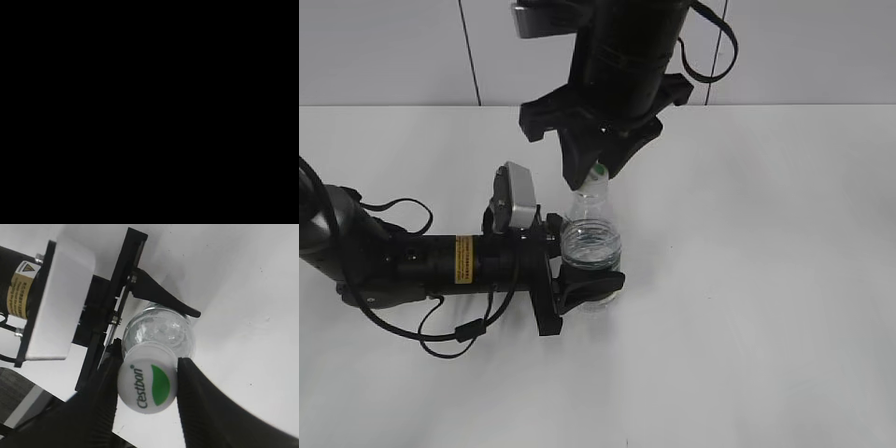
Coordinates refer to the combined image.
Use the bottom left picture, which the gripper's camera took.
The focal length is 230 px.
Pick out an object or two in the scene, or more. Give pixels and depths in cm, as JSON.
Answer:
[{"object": "cap", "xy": [148, 383], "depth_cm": 11.1}]

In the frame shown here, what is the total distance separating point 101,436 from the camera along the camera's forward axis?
0.283 ft

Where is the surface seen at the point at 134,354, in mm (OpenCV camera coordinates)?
(-8, 13, 114)

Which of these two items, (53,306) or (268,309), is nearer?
(53,306)

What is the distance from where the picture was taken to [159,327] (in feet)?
0.562

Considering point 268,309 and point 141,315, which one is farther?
point 268,309

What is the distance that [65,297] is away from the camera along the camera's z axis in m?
0.124

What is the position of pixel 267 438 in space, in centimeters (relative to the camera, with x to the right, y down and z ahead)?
(2.9, 2.8, 5.8)

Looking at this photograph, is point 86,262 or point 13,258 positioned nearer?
point 86,262

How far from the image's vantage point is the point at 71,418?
6.9cm

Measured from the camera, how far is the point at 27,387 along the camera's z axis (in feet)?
3.651

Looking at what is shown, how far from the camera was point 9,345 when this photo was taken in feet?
1.017

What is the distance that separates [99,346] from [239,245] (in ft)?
0.610

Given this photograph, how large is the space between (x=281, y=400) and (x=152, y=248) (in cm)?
24.1

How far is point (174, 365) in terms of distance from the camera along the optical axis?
115 millimetres

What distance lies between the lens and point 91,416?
0.072 metres

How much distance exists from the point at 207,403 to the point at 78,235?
26.2 centimetres

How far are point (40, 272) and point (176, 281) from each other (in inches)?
6.96
